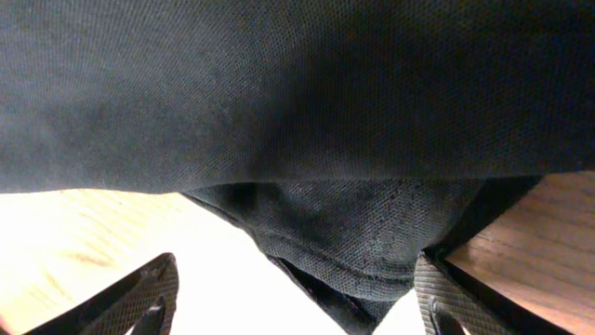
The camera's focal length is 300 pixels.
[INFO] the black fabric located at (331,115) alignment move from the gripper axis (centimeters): 1.0 right, 5.0 up
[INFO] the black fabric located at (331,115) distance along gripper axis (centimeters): 0.6
